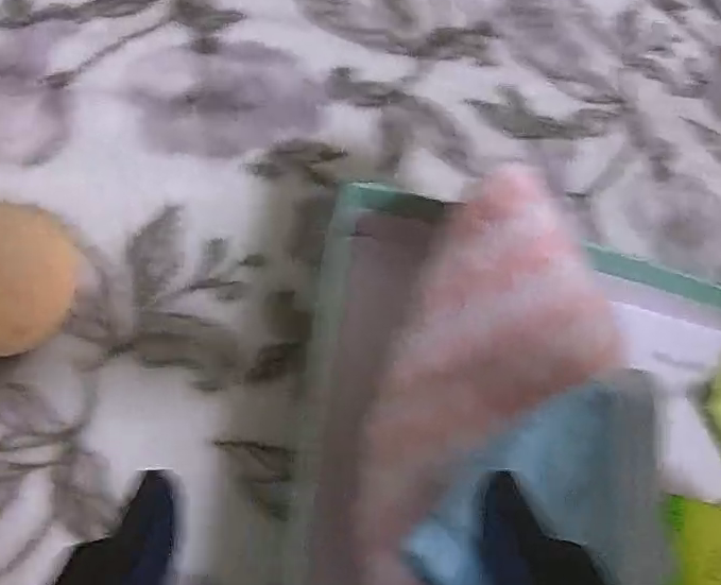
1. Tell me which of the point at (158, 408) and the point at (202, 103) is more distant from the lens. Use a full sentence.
Of the pair the point at (158, 408) and the point at (202, 103), the one farther out is the point at (202, 103).
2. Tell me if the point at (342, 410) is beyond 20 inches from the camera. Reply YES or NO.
NO.
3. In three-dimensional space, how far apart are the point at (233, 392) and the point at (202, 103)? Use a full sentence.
The vector from the point at (233, 392) to the point at (202, 103) has a length of 4.3 inches.
